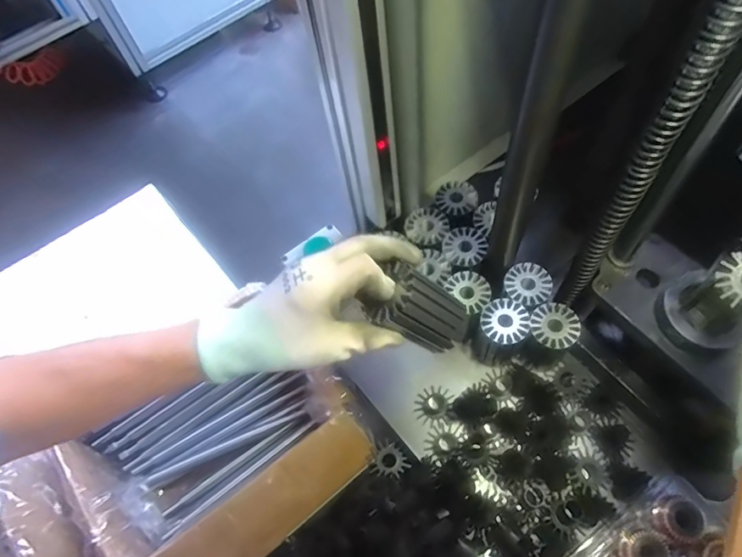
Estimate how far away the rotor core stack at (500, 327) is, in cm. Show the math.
Edges: (500, 297), (500, 362)
Physical size ~ 7.5 cm
Size in the image = 362 - 297 = 65 px
Focal length ~ 490 px
Depth = focal length * physical size / size in the image = 490 * 7.5 / 65 = 56.5 cm
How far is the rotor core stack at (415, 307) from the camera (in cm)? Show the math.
Edges: (366, 296), (461, 344)
Physical size ~ 8.9 cm
Size in the image = sqrt((461 - 366)**2 + (344 - 296)**2) = 106 px
Depth = focal length * physical size / size in the image = 490 * 8.9 / 106 = 41.1 cm
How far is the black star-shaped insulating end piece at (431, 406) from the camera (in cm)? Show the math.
Edges: (414, 404), (451, 404)
Physical size ~ 4.3 cm
Size in the image = 451 - 414 = 37 px
Depth = focal length * physical size / size in the image = 490 * 4.3 / 37 = 56.9 cm
